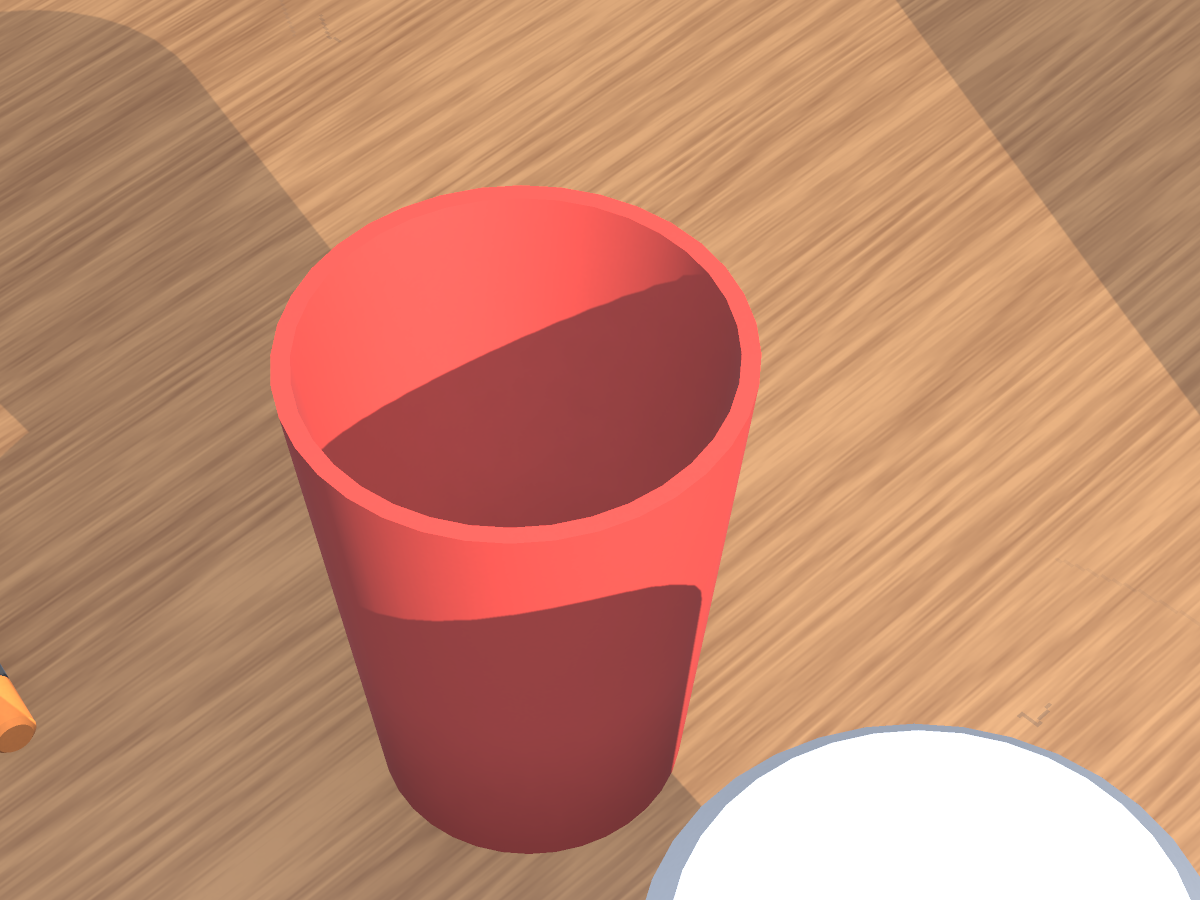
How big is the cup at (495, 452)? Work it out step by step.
Physical span ≈ 11.0 cm
Edge pixels: (417, 811), (554, 187)
Span in the image = √((554 - 417)² + (811 - 187)²) = 639 px
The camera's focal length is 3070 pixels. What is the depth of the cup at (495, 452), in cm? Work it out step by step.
Distance = focal length × physical span / span in the image = 3070 × 11.0 / 639 = 52.8 cm
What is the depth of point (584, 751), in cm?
49.4
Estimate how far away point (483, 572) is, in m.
0.45
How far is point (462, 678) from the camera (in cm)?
47.4
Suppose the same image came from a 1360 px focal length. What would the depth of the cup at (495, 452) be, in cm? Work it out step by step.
Distance = focal length × physical span / span in the image = 1360 × 11.0 / 639 = 23.4 cm
